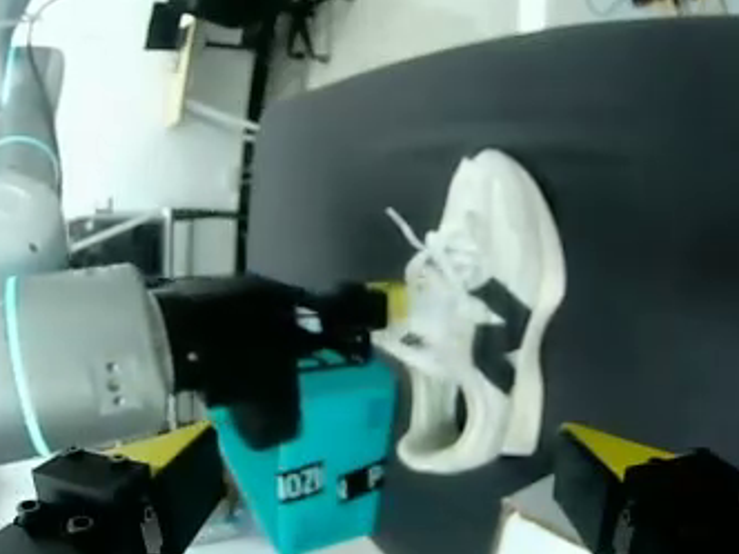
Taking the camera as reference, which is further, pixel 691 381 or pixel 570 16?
pixel 570 16

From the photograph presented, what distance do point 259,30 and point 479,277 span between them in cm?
248.6

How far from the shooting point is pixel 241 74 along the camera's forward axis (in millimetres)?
3138

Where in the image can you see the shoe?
[497,308]

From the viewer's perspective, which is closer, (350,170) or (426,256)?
(426,256)

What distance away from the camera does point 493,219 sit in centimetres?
37.9

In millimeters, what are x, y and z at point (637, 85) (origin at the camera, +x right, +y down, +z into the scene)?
(210, -150, 305)

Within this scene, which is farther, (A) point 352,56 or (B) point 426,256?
(A) point 352,56

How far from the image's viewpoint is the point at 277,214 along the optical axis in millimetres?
950

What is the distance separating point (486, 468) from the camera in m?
0.463

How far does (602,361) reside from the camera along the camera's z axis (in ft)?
1.141

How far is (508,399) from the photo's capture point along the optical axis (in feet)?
1.279

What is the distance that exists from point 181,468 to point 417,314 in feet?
0.918

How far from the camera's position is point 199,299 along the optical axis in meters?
0.251

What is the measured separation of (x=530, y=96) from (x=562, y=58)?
0.049 metres

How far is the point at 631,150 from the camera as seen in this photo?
317mm

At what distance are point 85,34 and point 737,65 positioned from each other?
11.230 feet

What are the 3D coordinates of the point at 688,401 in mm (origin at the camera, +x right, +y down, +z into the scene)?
(233, 95, 280)
